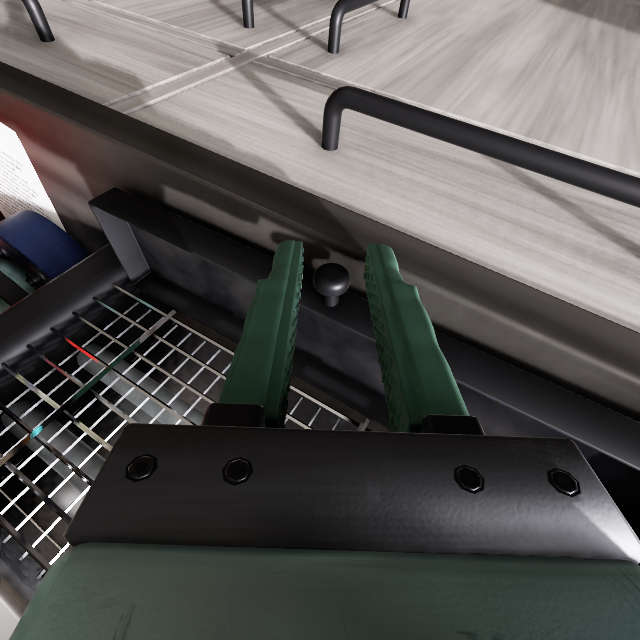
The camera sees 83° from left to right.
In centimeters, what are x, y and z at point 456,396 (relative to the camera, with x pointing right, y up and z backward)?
(3.3, -1.8, -8.5)

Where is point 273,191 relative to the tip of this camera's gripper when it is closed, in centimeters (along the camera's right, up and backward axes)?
(-3.3, 4.4, -3.7)

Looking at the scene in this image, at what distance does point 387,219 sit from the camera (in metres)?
0.204

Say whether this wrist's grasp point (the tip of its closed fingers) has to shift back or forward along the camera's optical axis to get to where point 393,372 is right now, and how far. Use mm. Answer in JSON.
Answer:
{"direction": "back", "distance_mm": 68}

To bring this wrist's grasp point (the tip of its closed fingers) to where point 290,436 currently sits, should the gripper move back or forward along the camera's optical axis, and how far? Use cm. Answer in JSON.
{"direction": "back", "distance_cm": 10.3}

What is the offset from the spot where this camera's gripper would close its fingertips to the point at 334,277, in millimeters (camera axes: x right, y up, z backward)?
(0, -8, -3)

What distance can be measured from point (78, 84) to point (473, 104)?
1.063 ft

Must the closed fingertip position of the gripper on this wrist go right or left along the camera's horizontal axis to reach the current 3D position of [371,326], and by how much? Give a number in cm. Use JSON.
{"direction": "right", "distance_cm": 1.9}

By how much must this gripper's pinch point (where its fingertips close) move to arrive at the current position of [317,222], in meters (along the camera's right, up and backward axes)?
(-0.008, 0.023, -0.023)

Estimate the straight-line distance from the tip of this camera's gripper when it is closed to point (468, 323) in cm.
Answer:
7.1

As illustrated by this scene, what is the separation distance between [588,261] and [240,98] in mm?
270

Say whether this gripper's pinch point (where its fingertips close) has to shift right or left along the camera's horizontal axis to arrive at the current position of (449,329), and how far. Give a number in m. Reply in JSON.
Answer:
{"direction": "right", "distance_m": 0.058}

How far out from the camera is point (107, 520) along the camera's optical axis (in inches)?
1.97

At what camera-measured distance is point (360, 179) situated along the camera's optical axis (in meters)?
0.227

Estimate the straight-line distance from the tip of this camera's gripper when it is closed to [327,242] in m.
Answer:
0.021

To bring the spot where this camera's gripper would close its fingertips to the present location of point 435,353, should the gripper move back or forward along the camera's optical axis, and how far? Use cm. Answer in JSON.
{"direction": "back", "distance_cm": 6.7}

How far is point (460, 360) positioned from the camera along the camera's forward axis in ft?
0.542

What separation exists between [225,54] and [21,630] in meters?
0.419

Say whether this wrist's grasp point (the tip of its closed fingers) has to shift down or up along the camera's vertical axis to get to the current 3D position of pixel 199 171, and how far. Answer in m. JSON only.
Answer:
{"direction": "up", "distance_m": 0.059}

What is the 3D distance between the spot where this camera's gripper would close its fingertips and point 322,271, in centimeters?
0.9
